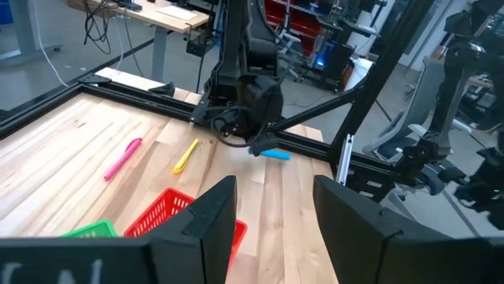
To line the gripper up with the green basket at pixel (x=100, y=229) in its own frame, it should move 22.5 centimetres to the left and 17.6 centimetres down.
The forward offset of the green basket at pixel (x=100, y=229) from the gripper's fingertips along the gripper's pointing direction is 19.4 centimetres.
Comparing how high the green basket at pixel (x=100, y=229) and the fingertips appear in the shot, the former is lower.
